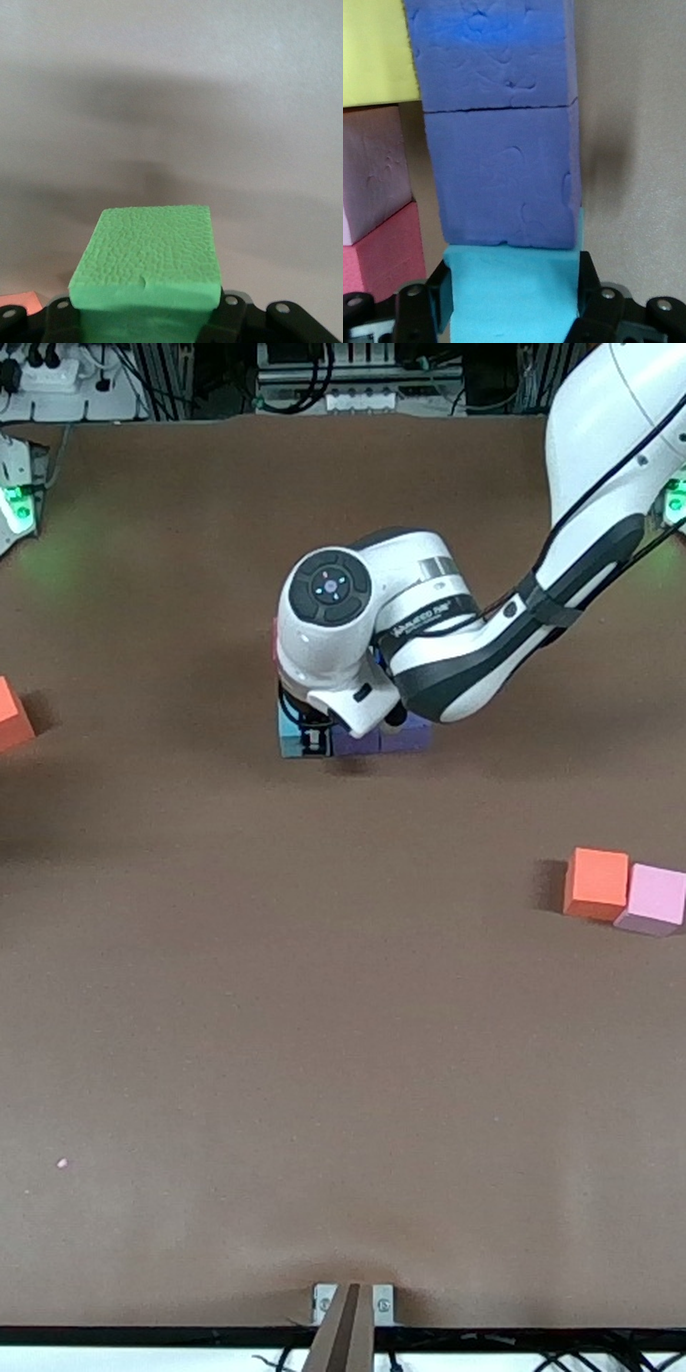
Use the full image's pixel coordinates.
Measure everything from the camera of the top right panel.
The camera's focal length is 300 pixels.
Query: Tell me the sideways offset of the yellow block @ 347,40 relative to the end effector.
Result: 0.064 m to the left.
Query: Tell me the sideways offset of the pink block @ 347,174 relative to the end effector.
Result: 0.078 m to the left.
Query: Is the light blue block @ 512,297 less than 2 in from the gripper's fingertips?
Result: Yes.
